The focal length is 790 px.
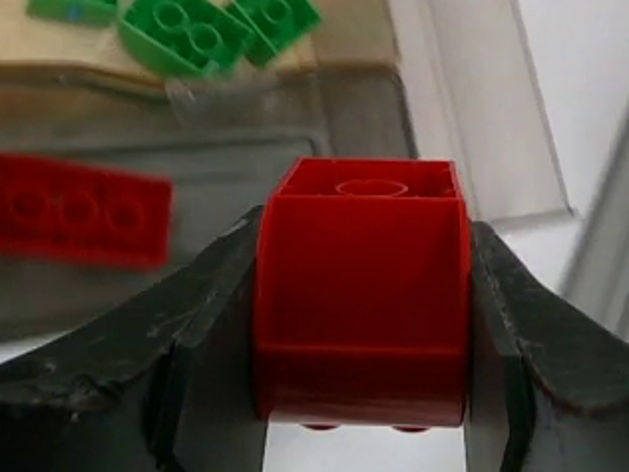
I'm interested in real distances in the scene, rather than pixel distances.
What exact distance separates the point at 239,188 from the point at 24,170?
0.296 feet

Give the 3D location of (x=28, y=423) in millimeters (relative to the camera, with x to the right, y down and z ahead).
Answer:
(-18, 12, 53)

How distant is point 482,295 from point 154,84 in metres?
0.20

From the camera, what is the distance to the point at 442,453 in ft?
1.18

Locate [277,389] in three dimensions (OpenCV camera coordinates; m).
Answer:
(-0.005, 0.022, 0.121)

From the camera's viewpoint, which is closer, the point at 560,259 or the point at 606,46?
the point at 560,259

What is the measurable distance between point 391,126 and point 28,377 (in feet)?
0.82

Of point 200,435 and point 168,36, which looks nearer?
point 200,435

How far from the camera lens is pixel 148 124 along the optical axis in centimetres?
31.7

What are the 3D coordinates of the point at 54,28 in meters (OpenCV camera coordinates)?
(-0.102, -0.082, 0.314)

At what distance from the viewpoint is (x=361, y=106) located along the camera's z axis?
327 mm

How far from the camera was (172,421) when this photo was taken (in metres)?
0.08

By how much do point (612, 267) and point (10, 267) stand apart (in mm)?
324

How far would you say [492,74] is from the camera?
0.37 m

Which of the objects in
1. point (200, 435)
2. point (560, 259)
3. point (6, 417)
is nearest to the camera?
point (6, 417)

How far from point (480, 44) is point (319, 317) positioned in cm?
28.8

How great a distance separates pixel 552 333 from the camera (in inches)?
3.45

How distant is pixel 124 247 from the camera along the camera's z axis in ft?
0.94

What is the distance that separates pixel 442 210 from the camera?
0.397 feet

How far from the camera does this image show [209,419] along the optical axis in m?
0.10

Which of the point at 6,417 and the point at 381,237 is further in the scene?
the point at 381,237

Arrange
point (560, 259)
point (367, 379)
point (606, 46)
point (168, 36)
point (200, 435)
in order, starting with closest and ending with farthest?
point (200, 435), point (367, 379), point (168, 36), point (560, 259), point (606, 46)

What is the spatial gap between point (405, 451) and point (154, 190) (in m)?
0.16
